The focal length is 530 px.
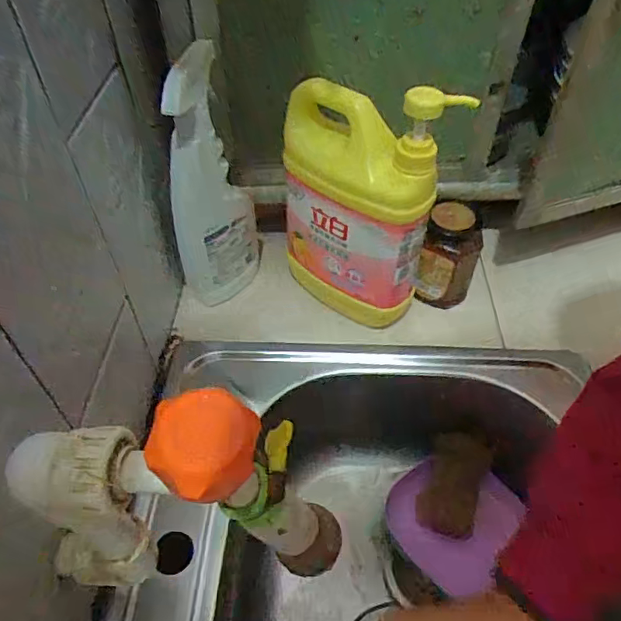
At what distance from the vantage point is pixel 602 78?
428 millimetres

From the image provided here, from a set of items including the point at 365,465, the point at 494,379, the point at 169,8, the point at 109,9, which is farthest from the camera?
the point at 365,465

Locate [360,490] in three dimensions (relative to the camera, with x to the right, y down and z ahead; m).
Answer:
(0.055, 0.196, 0.581)

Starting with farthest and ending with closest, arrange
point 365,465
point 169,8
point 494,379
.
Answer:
1. point 365,465
2. point 494,379
3. point 169,8

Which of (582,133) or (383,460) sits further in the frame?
(383,460)

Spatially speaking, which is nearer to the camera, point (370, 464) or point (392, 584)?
point (392, 584)

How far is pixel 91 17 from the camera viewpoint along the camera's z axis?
411mm

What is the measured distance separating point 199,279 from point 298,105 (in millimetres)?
204

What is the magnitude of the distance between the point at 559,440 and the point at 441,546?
219 mm

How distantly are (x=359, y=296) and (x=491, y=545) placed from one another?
0.281 metres

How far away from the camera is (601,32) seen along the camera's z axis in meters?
0.387

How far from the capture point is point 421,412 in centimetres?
60.3

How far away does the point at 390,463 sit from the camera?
59.0cm

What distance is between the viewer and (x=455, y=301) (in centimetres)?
57.1

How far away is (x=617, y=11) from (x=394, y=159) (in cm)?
18.1

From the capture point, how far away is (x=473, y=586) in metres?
0.522

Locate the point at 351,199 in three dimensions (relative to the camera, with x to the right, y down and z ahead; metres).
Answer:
(0.035, -0.096, 0.458)

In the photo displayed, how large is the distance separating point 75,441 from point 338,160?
1.026 ft

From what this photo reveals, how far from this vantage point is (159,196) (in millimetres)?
499

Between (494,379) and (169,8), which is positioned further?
(494,379)

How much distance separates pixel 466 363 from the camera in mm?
530

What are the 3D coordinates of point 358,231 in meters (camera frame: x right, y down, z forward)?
(0.043, -0.071, 0.478)

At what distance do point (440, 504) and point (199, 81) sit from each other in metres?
0.472
